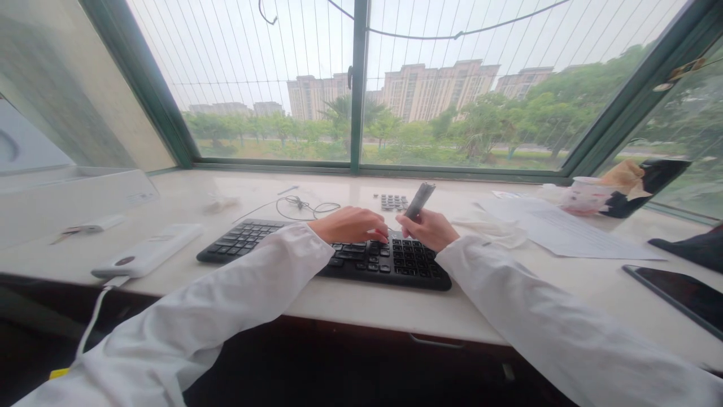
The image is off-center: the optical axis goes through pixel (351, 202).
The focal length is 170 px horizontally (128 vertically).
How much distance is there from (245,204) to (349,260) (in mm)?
414

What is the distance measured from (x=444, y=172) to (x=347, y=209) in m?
0.73

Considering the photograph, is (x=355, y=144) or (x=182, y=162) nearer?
(x=355, y=144)

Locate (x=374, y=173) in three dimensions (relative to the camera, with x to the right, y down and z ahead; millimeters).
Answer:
(112, -188, 860)

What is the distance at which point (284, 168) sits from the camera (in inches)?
36.61

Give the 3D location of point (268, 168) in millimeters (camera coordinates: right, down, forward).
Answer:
(-456, -247, 949)

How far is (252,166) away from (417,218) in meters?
0.97

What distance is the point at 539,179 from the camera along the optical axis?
0.78 metres

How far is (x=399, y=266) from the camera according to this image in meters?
0.29

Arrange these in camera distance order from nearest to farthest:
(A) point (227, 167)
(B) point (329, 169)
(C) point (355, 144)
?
(C) point (355, 144) → (B) point (329, 169) → (A) point (227, 167)

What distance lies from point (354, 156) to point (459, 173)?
508mm

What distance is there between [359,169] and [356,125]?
0.24 meters

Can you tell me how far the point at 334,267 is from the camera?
28.8 cm

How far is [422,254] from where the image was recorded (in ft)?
1.04

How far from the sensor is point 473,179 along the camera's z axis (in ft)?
2.73

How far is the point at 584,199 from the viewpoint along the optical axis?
487mm

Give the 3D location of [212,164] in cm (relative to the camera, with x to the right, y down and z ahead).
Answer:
(-78.7, -28.1, 98.3)

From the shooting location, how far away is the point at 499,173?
0.80m

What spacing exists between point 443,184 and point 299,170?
0.71 meters

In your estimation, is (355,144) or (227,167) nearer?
(355,144)

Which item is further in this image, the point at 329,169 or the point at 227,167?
the point at 227,167

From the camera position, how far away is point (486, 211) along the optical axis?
1.626 feet

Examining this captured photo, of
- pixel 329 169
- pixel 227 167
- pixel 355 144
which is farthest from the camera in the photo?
pixel 227 167
